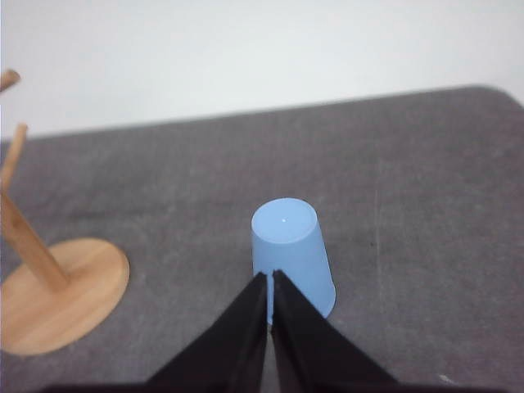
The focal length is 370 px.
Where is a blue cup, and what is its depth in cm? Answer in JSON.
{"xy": [286, 235], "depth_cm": 30.2}
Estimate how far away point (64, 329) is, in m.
0.374
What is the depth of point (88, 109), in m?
0.724
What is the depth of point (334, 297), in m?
0.373
